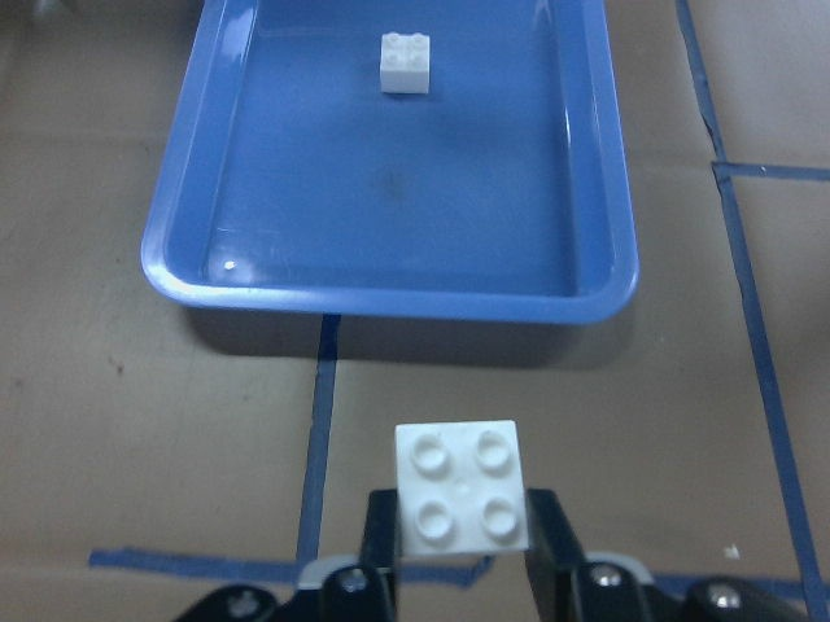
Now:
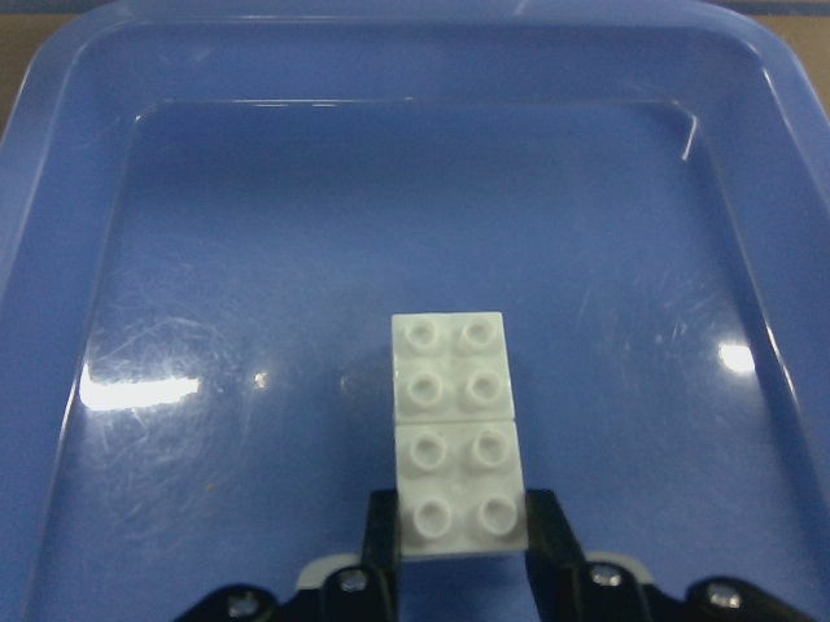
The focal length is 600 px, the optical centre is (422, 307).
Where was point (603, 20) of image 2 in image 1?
out of view
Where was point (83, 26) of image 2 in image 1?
out of view
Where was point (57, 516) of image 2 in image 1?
[242, 108]
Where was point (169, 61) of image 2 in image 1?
out of view
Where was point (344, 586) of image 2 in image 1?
on the gripper
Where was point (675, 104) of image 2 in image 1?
out of view
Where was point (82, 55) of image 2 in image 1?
out of view
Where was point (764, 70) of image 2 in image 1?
out of view
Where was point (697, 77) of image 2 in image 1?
out of view
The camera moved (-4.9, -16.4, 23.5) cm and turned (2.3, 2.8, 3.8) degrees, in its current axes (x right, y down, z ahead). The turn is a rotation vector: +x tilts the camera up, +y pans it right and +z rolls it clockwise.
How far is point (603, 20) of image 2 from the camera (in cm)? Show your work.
Match in image 1: out of view, so can't triangulate
Depth by eye ~ 21.7 cm
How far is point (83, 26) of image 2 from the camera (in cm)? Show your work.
Match in image 1: out of view, so can't triangulate
Depth by eye ~ 20.6 cm
